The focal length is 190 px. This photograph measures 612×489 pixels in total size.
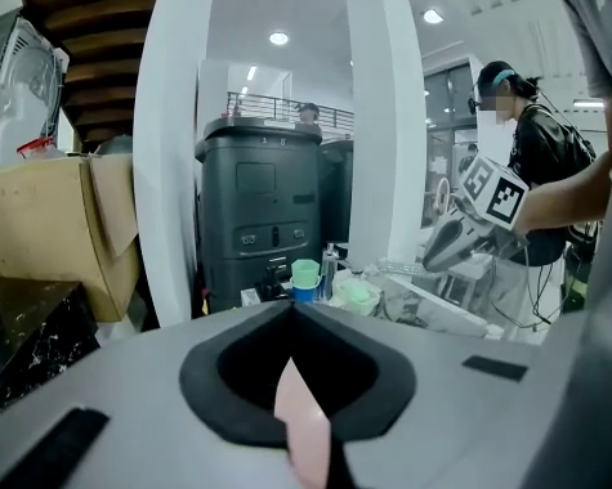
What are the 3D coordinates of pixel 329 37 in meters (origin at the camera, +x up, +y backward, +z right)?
(4.137, -2.622, 0.584)

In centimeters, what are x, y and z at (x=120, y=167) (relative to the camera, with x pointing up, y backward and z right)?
(20.2, -38.9, -53.5)

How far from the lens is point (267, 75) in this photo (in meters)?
3.227

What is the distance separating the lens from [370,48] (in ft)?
1.767

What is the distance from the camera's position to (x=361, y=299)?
53.2cm

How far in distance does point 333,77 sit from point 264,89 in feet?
5.427

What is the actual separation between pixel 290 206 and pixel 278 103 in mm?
4064

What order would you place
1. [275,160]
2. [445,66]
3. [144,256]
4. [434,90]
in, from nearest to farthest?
[144,256] < [275,160] < [445,66] < [434,90]

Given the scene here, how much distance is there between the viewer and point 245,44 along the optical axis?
240.8cm

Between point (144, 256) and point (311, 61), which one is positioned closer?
point (144, 256)

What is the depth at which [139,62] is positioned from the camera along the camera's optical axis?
2.767 feet

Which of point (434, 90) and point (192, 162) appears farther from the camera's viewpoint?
point (434, 90)

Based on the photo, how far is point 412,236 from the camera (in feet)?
2.538

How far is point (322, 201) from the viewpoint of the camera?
4.011 ft

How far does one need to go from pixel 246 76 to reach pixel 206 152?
4.126 meters

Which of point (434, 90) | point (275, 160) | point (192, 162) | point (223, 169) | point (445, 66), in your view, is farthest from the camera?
point (434, 90)

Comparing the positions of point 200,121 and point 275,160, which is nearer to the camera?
point 275,160

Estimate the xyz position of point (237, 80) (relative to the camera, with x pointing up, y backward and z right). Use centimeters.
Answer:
(348.2, -308.9, -142.8)

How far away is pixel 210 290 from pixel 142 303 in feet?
1.974

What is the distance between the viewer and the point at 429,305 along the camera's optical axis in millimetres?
480

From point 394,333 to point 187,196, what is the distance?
1.306 metres

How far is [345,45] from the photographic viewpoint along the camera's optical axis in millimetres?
2832

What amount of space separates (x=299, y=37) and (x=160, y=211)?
4.491 metres
